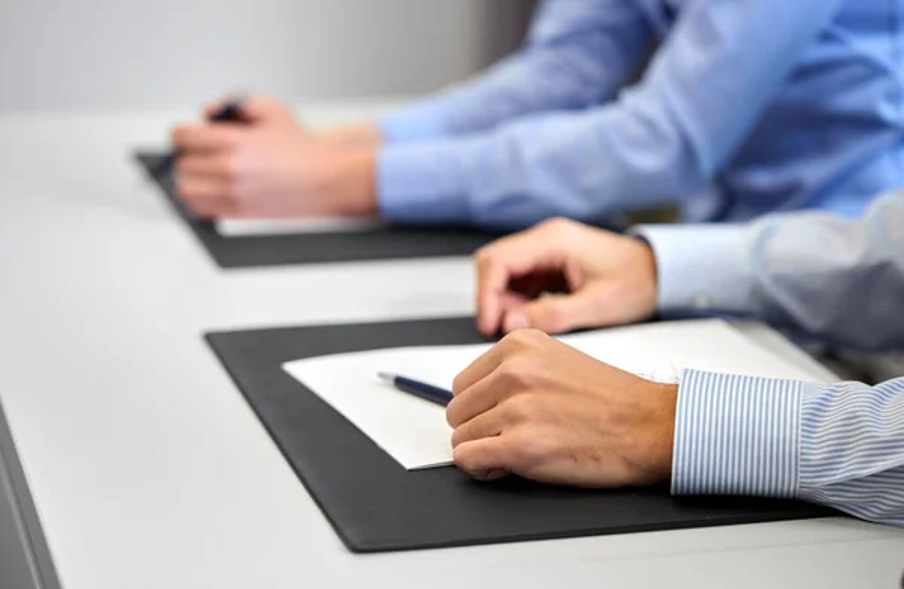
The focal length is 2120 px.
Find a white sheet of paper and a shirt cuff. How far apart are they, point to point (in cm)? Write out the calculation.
White sheet of paper: pixel (442, 365), depth ≈ 125.6 cm
Shirt cuff: pixel (737, 436), depth ≈ 111.6 cm
Difference in the image plane ≈ 15.9 cm
Depth difference = 125.6 - 111.6 = 14.0 cm
Distance = sqrt(difference in the image plane^2 + depth difference^2) = sqrt(15.9^2 + 14.0^2) = 21.2 cm
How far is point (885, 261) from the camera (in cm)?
135.8
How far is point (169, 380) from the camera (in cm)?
124.4
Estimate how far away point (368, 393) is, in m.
1.214
